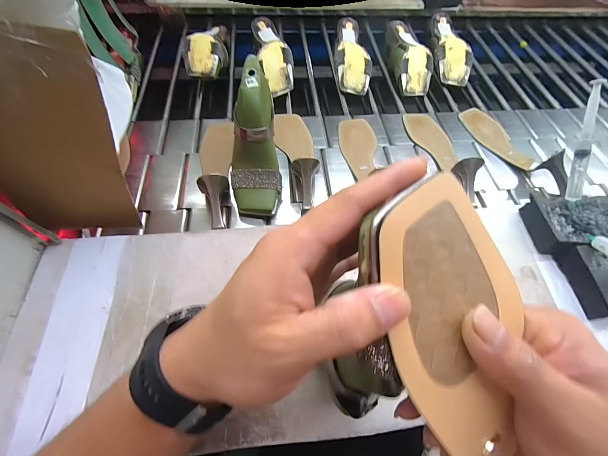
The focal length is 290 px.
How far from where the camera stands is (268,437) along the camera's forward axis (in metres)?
0.282

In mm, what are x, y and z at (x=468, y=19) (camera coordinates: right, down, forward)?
(511, -644, 888)

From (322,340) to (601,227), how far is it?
0.486m

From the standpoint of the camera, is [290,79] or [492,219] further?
[290,79]

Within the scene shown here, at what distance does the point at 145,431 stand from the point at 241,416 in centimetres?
15.9

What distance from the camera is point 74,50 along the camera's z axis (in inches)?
10.21

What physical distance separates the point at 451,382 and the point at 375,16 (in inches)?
39.31

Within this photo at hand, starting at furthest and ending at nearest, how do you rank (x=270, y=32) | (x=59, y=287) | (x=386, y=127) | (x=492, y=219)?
(x=270, y=32)
(x=386, y=127)
(x=492, y=219)
(x=59, y=287)

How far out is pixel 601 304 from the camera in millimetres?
345

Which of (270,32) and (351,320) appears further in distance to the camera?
(270,32)

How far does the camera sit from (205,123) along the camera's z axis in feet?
1.931

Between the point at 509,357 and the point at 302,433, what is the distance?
0.233m

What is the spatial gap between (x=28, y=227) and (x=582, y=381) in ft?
1.620

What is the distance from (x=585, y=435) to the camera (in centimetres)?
12.2

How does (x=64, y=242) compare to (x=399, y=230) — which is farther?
(x=64, y=242)

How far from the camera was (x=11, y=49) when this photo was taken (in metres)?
0.243

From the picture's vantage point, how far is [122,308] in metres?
0.332

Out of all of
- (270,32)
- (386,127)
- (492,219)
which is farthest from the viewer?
(270,32)

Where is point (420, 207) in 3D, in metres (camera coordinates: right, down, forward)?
(0.057, -0.010, 0.141)

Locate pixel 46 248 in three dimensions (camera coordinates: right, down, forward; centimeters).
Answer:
(-32.8, 2.6, 36.4)

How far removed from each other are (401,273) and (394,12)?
98.7cm

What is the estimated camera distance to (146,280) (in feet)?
1.153

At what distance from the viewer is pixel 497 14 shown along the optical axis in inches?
34.17
